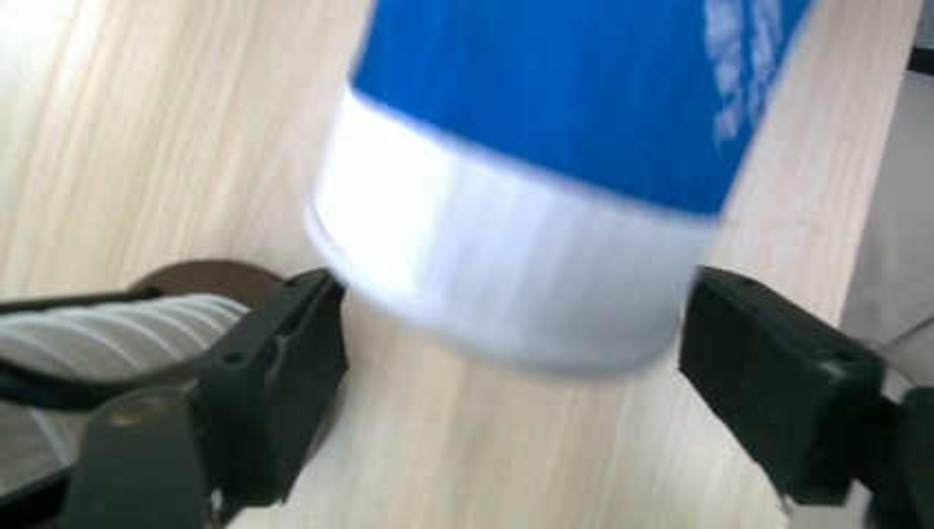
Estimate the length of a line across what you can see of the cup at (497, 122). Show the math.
Real size ~ 5.7 cm
Edge pixels: (353, 70), (724, 205)
Size in pixels = sqrt((724 - 353)**2 + (205 - 70)**2) = 395 px
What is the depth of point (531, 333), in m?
0.062
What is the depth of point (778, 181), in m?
0.214
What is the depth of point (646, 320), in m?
0.068
